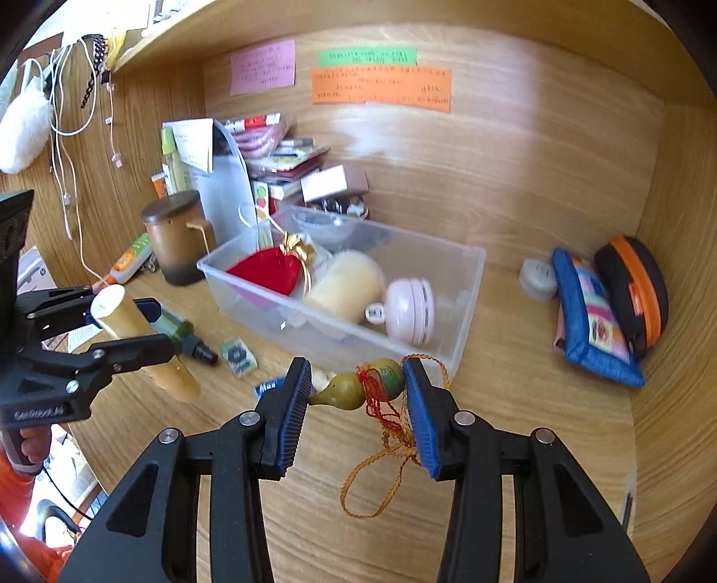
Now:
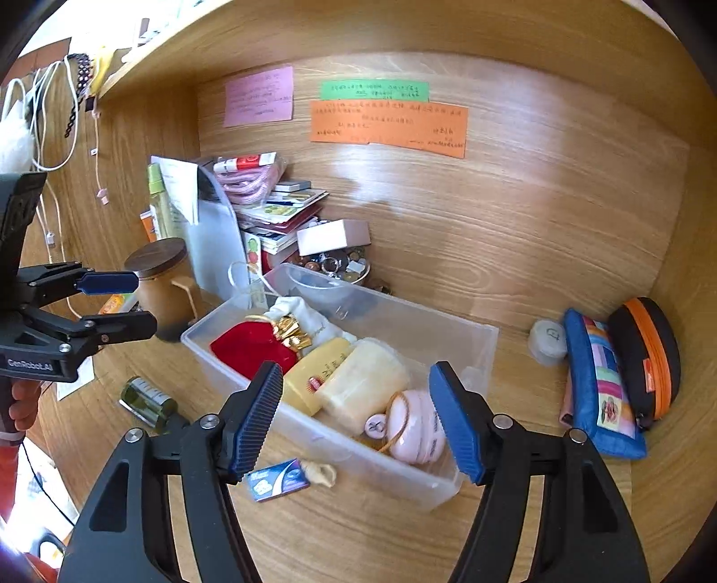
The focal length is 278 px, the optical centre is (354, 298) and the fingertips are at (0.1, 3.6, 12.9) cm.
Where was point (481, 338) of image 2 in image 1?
[470, 259]
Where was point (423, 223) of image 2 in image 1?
[416, 170]
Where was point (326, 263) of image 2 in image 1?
[328, 207]
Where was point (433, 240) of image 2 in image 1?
[425, 185]
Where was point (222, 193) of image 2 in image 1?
[234, 145]
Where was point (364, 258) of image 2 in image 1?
[363, 202]
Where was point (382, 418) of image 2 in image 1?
[380, 306]
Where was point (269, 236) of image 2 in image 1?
[275, 183]
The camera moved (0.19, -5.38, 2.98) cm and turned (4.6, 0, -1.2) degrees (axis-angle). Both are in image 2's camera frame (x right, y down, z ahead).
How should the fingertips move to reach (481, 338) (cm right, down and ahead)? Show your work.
Same point in image 1: (470, 259)
Lens distortion: too large to triangulate
Depth ≈ 24.5 cm
Right of the camera ≈ 12.2 cm
Down from the camera ≈ 3.9 cm
From the fingertips = (right, down, depth) − fingertips = (12.2, 3.9, 24.5) − (0.1, 3.6, 12.9) = (12.1, 0.3, 11.6) cm
Between the fingers? no
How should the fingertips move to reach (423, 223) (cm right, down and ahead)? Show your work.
Same point in image 1: (416, 170)
Lens distortion: too large to triangulate
Depth ≈ 34.0 cm
Right of the camera ≈ 8.9 cm
Down from the camera ≈ -9.6 cm
From the fingertips = (right, down, depth) − fingertips = (8.9, -9.6, 34.0) − (0.1, 3.6, 12.9) = (8.8, -13.2, 21.1) cm
Between the fingers? no
